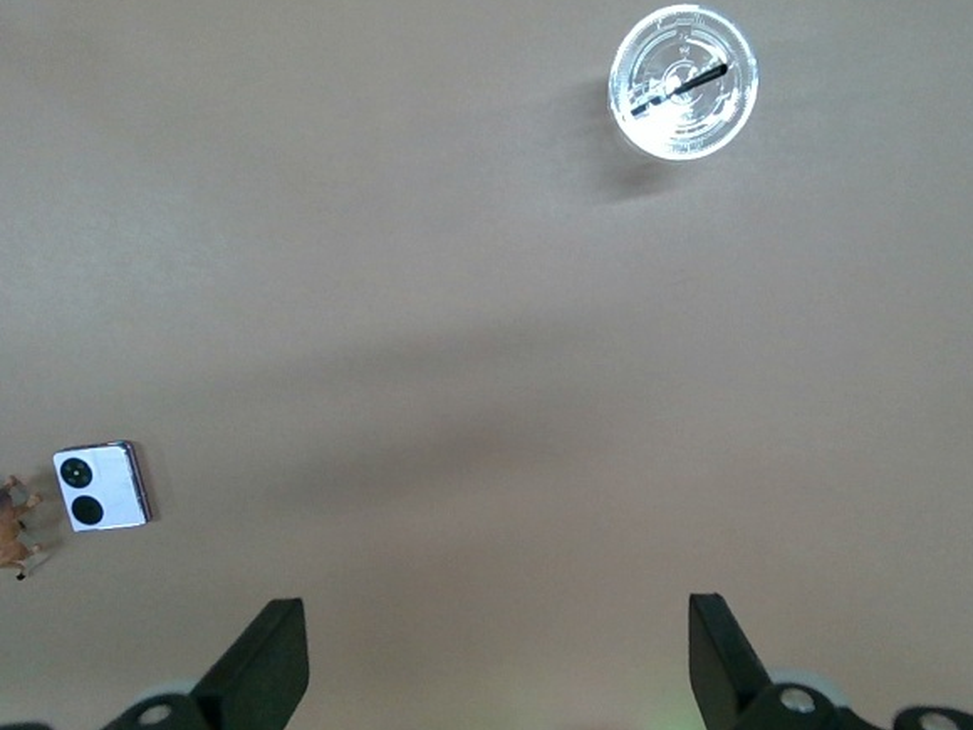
> Is the breadth of the phone smaller than 1 inch? (Y/N)
N.
